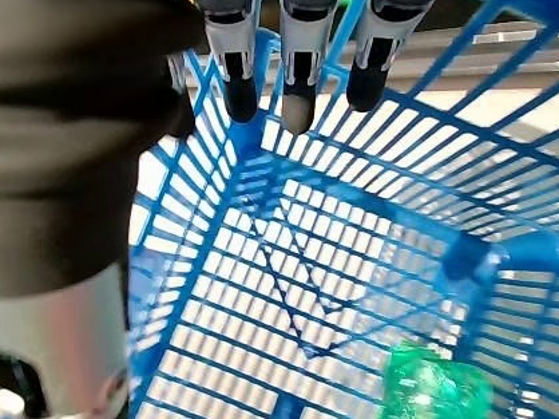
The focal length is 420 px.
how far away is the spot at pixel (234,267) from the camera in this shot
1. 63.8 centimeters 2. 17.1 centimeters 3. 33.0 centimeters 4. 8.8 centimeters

3

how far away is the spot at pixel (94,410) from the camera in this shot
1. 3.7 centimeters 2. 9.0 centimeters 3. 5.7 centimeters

2

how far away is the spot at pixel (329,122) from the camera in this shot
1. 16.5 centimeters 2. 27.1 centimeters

2

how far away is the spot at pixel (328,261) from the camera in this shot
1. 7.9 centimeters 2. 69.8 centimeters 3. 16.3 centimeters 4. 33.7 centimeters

4

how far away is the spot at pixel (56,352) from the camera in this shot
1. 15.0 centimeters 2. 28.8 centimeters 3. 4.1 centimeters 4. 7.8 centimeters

4

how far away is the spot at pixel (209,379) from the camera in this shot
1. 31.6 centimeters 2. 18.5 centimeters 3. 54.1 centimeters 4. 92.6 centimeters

1

